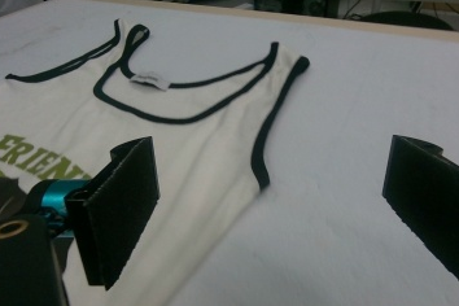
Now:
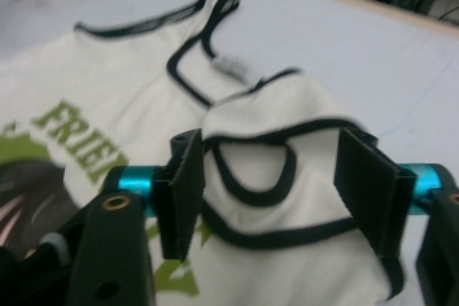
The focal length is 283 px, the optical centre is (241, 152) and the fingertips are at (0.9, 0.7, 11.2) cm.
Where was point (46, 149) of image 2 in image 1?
out of view
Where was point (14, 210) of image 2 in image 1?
out of view
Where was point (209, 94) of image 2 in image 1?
[131, 102]
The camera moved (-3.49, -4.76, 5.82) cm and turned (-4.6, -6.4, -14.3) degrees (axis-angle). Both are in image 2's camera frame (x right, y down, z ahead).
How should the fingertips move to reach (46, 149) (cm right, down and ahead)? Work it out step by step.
In image 1: out of view, so can't triangulate
Estimated depth ≈ 18.5 cm
Right of the camera ≈ -13.0 cm
Down from the camera ≈ -0.2 cm
From the fingertips = (right, down, depth) − fingertips = (-13.0, -0.2, 18.5) − (0.9, 0.7, 11.2) = (-13.9, -0.9, 7.3) cm
Would the fingertips close on that exact spot? no
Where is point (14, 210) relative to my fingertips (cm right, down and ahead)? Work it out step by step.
In image 1: out of view, so can't triangulate
Estimated depth ≈ 15.4 cm
Right of the camera ≈ -12.5 cm
Down from the camera ≈ 3.2 cm
From the fingertips = (right, down, depth) − fingertips = (-12.5, 3.2, 15.4) − (0.9, 0.7, 11.2) = (-13.4, 2.5, 4.2) cm
Would the fingertips close on that exact spot? no
